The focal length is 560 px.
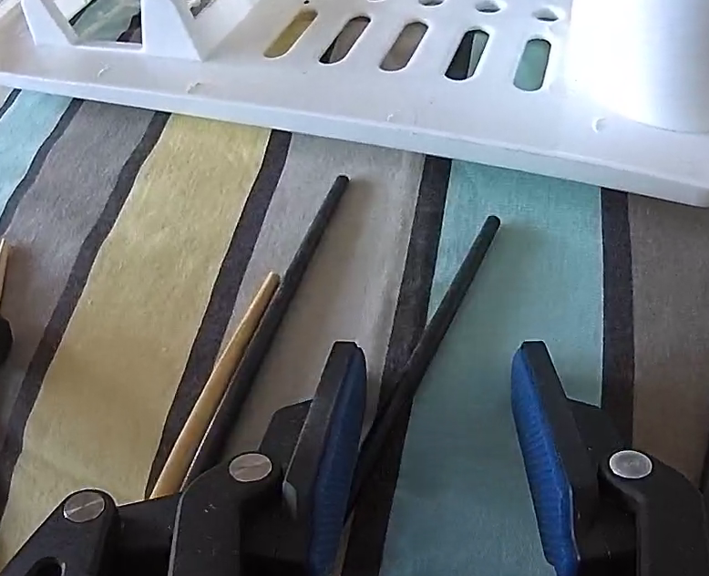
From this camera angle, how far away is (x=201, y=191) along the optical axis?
170mm

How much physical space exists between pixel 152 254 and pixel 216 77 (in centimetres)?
6.8

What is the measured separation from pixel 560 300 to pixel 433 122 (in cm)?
6.1

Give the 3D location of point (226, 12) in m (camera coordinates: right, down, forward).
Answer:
(-0.053, -0.104, 0.195)

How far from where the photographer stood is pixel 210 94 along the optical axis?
17.7cm

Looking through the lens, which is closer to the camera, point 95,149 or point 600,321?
point 600,321

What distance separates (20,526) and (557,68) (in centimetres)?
21.4

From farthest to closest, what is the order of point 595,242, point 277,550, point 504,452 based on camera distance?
point 595,242
point 504,452
point 277,550

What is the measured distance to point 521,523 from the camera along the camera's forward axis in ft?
0.362

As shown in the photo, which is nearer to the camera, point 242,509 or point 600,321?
point 242,509

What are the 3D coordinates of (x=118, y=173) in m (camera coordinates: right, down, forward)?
(-0.083, -0.037, 0.181)

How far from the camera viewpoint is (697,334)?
0.401 ft

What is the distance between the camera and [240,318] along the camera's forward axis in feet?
0.480

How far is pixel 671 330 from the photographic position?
124mm

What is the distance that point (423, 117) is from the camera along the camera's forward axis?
0.510 feet

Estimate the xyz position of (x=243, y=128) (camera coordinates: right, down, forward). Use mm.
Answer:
(-38, -53, 181)

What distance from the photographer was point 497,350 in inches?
5.14

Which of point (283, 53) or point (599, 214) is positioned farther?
point (283, 53)

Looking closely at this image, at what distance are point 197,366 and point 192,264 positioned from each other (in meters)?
0.032

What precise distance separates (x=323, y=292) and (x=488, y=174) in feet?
0.190

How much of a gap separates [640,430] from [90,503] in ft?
0.369

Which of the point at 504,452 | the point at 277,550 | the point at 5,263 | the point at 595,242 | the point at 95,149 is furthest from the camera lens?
the point at 95,149

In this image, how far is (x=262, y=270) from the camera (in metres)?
0.153
